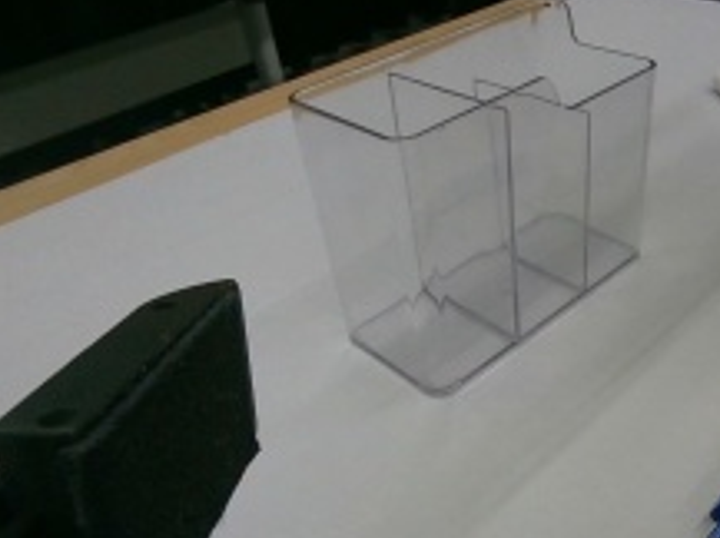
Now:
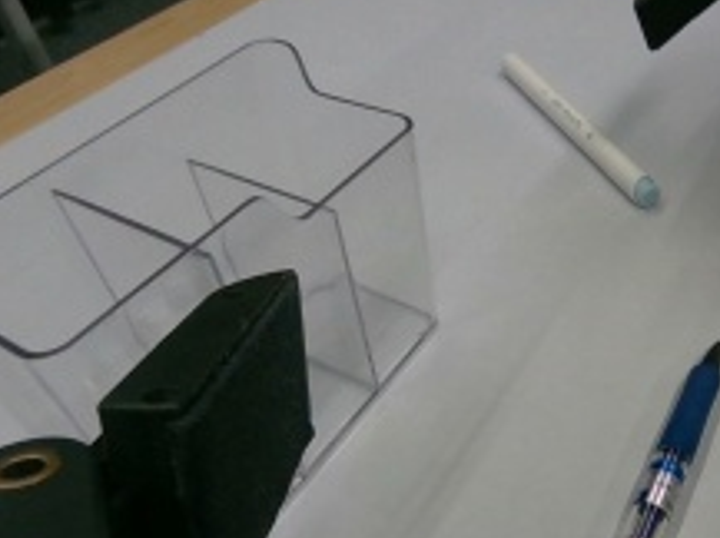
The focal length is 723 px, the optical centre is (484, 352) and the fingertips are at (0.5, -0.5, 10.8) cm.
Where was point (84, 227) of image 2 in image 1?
[401, 95]
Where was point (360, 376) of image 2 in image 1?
[570, 281]
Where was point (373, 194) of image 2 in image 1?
[615, 116]
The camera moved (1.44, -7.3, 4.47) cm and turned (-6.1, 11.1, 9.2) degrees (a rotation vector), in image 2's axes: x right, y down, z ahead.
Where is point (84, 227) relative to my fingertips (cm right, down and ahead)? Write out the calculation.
Match in image 1: (401, 95)
Lens distortion: small
With the camera's turn undone = (401, 95) rotated by (6.1, -11.1, -9.2) degrees = (196, 20)
Shift in y = 20 - 227 = -207 px
Pixels from centre = 20 - 352 = -332 px
Depth = (focal length × move down - pixels from centre × move ahead) / shift = (723 × (-7.3) - (-332) × 4.47) / (-207) = (-5277.9 - (-1484.04)) / (-207) = -3793.86 / (-207) = 18.3 cm
Right of the camera = (x - centre x) × depth / focal length = (84 - 484) × 18.3 / 723 = -10.1 cm
Down from the camera = (y - centre y) × depth / focal length = (227 - 352) × 18.3 / 723 = -3.2 cm
From the fingertips = (right, down, depth) - fingertips = (-10.1, -3.2, 18.3) - (0.5, -0.5, 10.8) = (-10.6, -2.7, 7.5) cm
Between the fingers? no
